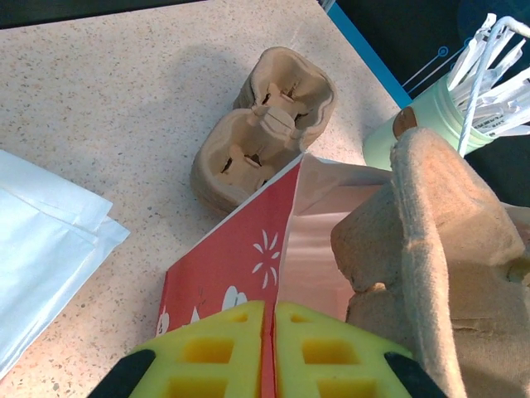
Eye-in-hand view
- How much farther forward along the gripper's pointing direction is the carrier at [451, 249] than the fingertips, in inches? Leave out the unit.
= 1.8
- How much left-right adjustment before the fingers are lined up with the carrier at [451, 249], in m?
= right 0.078
